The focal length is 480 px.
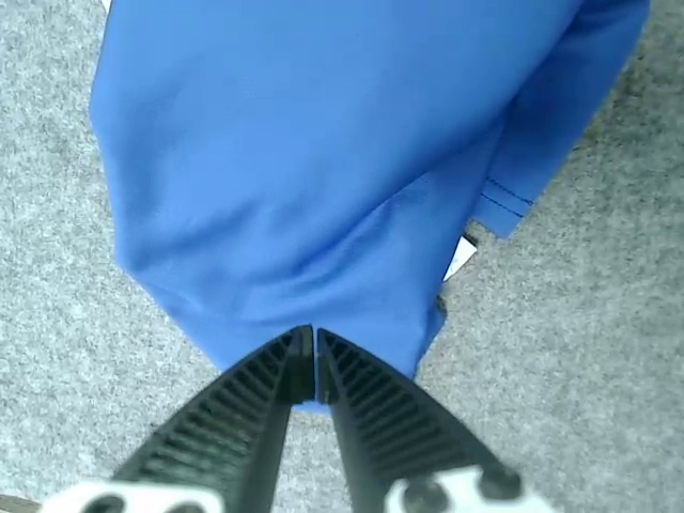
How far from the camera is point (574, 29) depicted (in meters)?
0.177

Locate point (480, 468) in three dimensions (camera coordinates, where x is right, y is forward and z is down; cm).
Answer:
(2.3, 8.1, 3.5)

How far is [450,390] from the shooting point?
24.3cm

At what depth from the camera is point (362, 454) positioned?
8.9cm

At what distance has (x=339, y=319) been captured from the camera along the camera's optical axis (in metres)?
0.222

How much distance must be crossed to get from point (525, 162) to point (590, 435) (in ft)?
0.443

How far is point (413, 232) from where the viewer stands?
0.203 metres

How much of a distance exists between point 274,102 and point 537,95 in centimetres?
10.4

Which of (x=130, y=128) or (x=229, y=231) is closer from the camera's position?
(x=130, y=128)

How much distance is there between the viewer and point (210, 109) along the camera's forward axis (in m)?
0.180

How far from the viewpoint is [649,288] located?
0.214 m

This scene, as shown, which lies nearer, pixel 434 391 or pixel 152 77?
pixel 152 77

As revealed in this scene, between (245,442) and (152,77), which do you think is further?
(152,77)

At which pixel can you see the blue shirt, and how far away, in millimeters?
(322, 150), 182 millimeters

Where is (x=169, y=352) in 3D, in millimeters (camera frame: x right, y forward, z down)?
(-97, 274, 54)

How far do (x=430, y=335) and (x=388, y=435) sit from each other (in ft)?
0.438

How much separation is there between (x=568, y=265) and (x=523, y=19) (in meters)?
0.109

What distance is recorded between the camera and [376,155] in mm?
182
